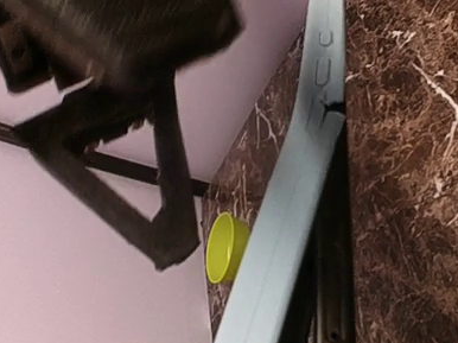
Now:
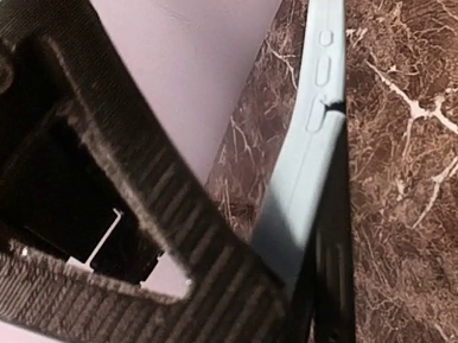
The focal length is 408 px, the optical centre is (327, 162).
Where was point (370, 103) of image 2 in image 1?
[414, 103]
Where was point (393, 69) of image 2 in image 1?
[440, 73]
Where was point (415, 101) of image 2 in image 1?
out of view
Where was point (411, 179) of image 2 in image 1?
[450, 178]
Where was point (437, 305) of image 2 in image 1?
out of view
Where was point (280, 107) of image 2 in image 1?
hidden
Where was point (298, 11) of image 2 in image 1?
hidden
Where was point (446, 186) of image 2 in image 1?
out of view
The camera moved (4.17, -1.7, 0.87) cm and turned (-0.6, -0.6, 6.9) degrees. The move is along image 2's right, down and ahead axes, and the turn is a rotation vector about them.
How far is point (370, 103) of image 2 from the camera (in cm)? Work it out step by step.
In image 1: (414, 103)
Lens distortion: small
Without the rotation = (414, 103) rotated by (0.6, 0.6, -6.9) degrees = (411, 88)
Disparity in x = 411 - 370 = 41 px
Pixels from centre = 411 - 327 = 84 px
Depth = (focal length * move right - pixels from centre * move ahead) / disparity = (408 * 4.17 - 84 * 0.87) / 41 = (1701.36 - 73.08) / 41 = 1628.28 / 41 = 39.7 cm
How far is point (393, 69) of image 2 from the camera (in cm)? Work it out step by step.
In image 1: (440, 73)
Lens distortion: too large to triangulate
Depth ~ 37.6 cm
